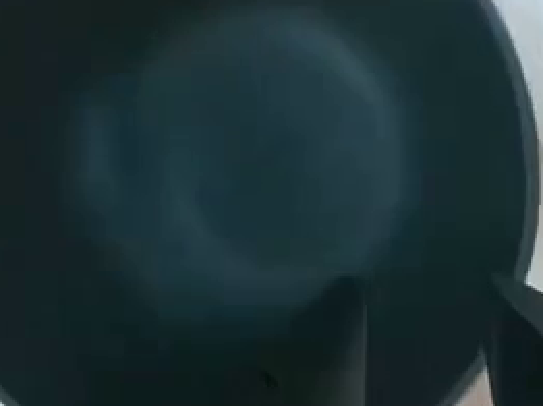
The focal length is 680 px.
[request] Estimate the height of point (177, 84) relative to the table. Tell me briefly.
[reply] It's 2 cm up.
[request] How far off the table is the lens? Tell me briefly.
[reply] The camera is at 21 cm.
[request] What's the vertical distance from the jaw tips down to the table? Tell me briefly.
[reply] I'd estimate 11 cm.
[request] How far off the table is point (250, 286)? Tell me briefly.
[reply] Its height is 2 cm.
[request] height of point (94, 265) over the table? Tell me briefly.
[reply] Its height is 4 cm.
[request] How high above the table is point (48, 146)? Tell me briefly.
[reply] Its height is 5 cm.
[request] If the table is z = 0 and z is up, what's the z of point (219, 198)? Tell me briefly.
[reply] Its height is 2 cm.
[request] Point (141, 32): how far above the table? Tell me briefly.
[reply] It's 4 cm up.
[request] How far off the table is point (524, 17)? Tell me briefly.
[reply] Its height is 0 cm.
